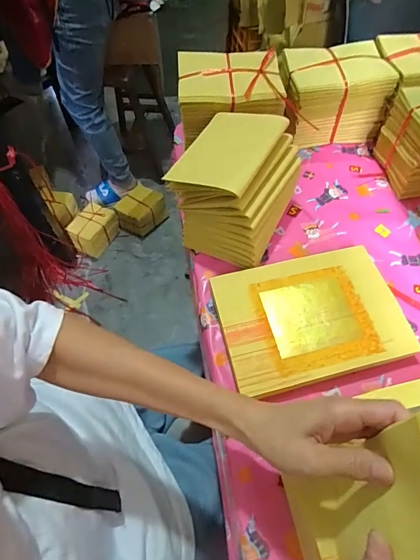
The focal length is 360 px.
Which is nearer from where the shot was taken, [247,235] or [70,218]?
[247,235]

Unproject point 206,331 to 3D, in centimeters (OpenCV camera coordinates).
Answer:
(-0.5, 6.7, 47.3)

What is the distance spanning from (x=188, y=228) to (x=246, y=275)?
0.11 meters

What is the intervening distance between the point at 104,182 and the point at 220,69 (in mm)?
1064

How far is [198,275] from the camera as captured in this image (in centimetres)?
52.4

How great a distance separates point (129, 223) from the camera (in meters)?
1.44

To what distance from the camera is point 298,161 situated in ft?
1.68

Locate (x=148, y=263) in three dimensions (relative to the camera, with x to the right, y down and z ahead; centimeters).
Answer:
(-24.4, -6.9, 142.3)

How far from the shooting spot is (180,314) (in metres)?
1.39

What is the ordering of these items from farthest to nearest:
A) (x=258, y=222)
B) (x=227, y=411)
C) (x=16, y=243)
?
(x=16, y=243)
(x=258, y=222)
(x=227, y=411)

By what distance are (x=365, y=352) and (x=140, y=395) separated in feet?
0.89

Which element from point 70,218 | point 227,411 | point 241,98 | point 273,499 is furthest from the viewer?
point 70,218

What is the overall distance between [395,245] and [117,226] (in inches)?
45.33

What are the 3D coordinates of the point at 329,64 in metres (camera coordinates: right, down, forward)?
(0.195, -0.351, 0.552)

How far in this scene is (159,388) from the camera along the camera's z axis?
1.056ft

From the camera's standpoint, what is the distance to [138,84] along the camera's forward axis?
1548mm

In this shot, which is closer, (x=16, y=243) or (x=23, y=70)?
(x=16, y=243)

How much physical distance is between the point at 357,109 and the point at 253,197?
0.29 metres

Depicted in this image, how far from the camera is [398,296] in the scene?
1.601 ft

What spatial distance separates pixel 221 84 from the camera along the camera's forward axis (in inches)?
21.48

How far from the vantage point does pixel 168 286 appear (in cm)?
140.5

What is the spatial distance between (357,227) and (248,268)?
0.20m

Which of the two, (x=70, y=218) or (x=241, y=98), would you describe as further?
(x=70, y=218)
